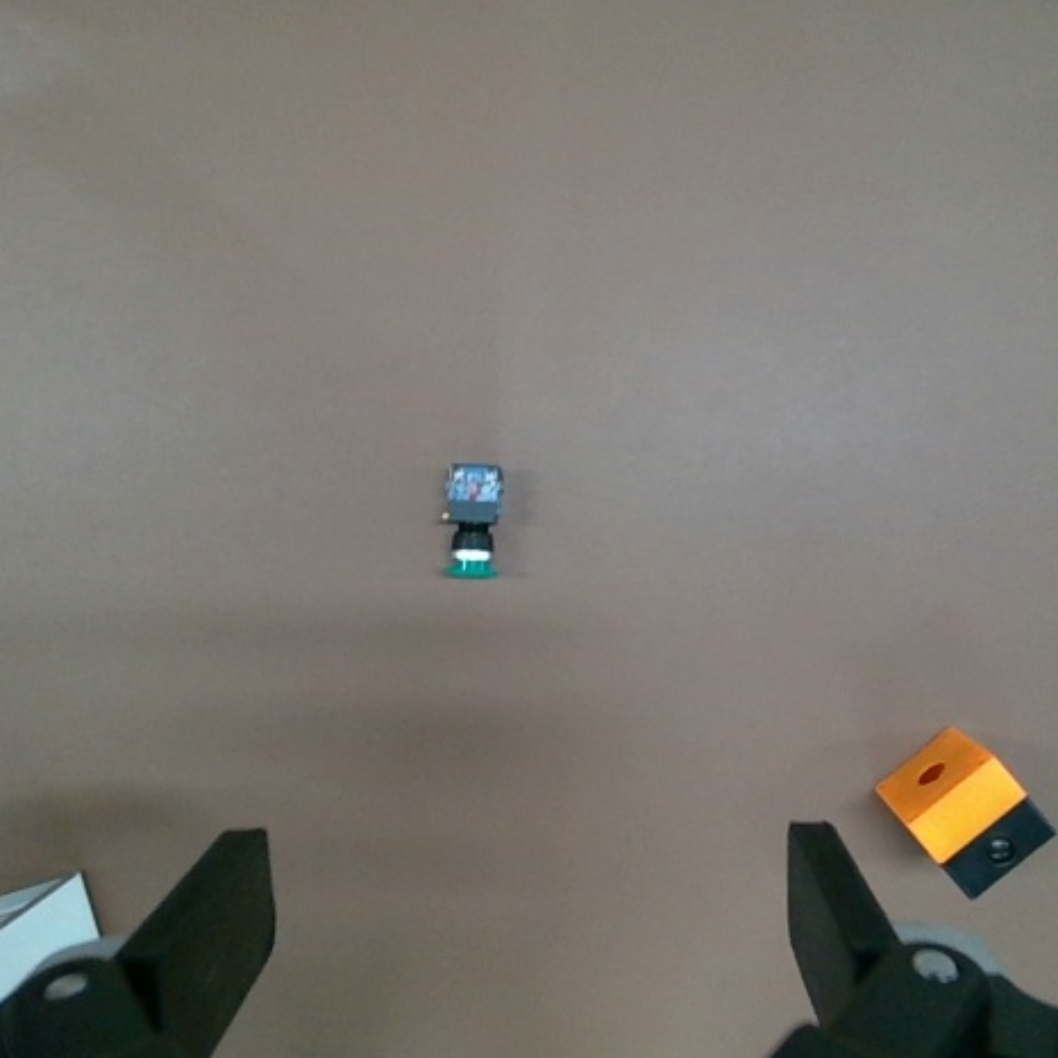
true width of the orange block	6.9 cm
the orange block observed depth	55.6 cm
